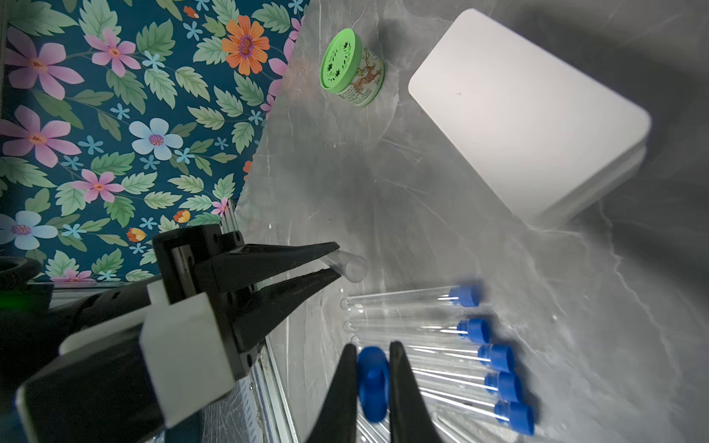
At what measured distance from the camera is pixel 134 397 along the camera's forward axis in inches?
3.18

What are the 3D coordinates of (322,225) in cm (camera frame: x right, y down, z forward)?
(-6.0, 1.2, 35.2)

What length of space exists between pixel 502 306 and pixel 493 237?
0.154 feet

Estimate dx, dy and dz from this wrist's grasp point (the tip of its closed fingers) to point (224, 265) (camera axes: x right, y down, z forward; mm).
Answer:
(-87, -23, 57)

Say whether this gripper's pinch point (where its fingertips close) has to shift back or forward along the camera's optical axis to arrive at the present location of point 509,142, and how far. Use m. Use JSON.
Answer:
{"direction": "forward", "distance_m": 0.047}

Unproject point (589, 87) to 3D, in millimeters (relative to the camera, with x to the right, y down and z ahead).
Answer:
(110, -59, 122)

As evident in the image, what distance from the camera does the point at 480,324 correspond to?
0.582 feet

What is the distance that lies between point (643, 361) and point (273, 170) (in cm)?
52.0

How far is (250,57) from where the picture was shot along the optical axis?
55.0 centimetres

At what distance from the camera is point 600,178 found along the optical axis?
4.86 inches

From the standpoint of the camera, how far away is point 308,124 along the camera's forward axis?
43.0 centimetres

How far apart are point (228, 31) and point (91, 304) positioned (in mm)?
555

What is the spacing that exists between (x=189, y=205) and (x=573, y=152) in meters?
0.775

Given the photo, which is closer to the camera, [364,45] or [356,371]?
[356,371]

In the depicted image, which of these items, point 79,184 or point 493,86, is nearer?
point 493,86

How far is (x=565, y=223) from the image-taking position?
0.161 meters

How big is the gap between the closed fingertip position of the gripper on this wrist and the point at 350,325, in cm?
19.9

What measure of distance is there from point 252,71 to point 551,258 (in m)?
0.646

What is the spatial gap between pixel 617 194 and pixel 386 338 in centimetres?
20.4

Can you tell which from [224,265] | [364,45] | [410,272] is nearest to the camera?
[224,265]

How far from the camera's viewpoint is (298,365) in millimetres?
338

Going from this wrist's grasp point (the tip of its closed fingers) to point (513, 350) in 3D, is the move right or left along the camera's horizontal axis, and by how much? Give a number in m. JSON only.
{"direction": "right", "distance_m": 0.100}

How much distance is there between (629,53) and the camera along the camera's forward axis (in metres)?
0.153

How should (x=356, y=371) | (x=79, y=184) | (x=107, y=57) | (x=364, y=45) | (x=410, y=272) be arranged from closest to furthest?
1. (x=356, y=371)
2. (x=410, y=272)
3. (x=364, y=45)
4. (x=107, y=57)
5. (x=79, y=184)

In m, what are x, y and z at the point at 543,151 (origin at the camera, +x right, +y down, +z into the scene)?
(0.093, -0.031, 0.130)

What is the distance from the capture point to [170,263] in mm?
143

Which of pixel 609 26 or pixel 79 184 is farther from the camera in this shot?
pixel 79 184
